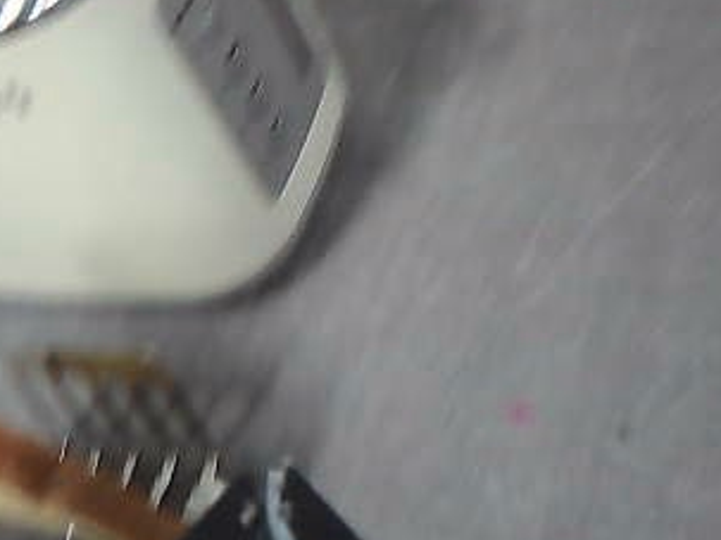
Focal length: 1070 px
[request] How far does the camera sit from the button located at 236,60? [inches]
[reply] 16.0 inches.
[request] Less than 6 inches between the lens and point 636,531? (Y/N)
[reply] N.
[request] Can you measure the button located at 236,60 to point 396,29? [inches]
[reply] 6.5 inches.
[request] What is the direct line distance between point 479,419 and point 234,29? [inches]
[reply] 6.8 inches.
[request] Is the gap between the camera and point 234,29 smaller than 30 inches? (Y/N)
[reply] Y.
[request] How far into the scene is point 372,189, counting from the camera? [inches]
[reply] 19.3 inches.
